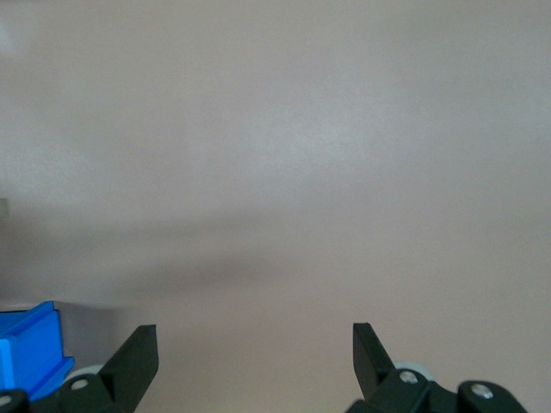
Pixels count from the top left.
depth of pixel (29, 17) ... 59.2 cm.
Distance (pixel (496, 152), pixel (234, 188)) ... 51.5 cm.
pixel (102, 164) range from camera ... 62.3 cm.
